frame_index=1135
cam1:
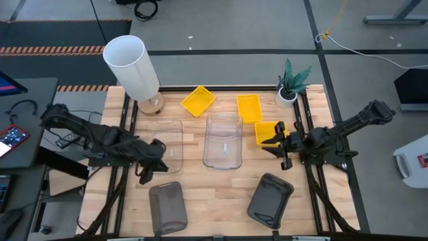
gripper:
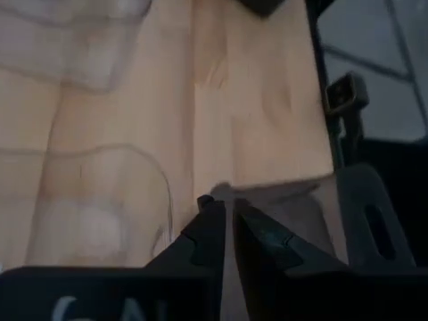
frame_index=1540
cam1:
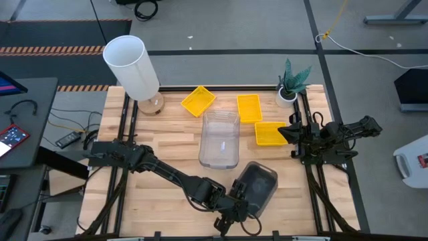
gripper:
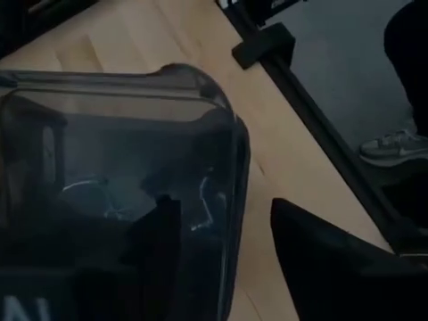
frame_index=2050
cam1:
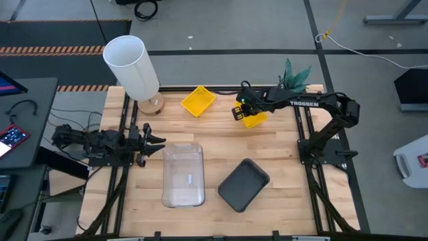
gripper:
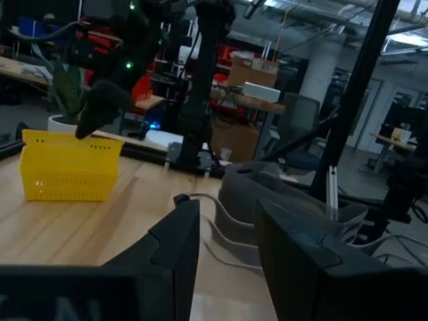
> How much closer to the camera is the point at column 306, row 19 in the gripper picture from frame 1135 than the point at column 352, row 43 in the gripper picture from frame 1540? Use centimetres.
74.3
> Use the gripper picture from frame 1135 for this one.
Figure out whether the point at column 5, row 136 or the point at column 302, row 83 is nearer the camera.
point at column 5, row 136
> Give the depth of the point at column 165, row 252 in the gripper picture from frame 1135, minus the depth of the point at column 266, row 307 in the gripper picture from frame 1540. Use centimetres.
-19.5
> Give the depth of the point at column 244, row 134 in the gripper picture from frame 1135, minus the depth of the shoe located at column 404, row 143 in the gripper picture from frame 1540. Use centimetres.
-63.5
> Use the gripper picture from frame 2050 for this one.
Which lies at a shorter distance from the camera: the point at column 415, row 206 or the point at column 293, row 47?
point at column 415, row 206
